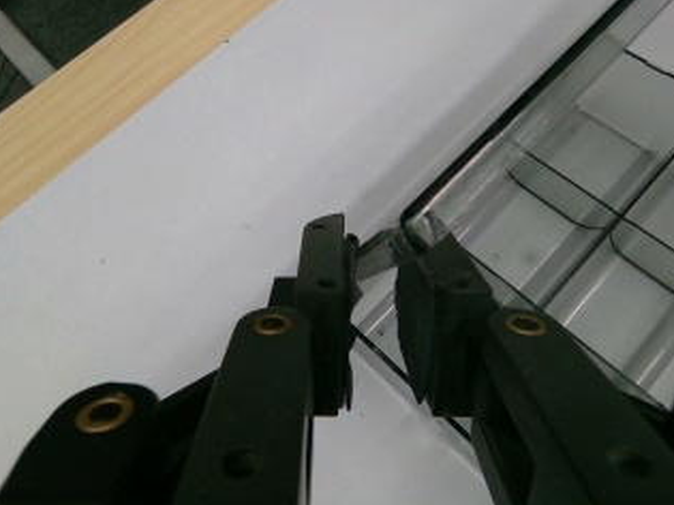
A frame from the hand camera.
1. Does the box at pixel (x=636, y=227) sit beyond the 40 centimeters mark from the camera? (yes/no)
no
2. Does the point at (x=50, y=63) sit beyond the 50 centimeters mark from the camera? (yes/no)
yes
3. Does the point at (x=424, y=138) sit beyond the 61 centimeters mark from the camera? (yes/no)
no
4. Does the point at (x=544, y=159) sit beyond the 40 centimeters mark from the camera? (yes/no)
no
